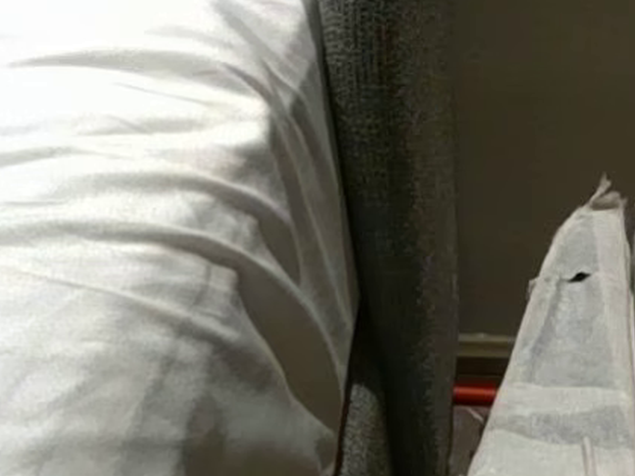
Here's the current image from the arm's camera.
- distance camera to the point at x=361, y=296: 63.7 centimeters
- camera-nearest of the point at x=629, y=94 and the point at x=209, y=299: the point at x=209, y=299
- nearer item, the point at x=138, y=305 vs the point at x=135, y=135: the point at x=138, y=305
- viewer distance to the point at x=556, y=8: 76.2 centimeters
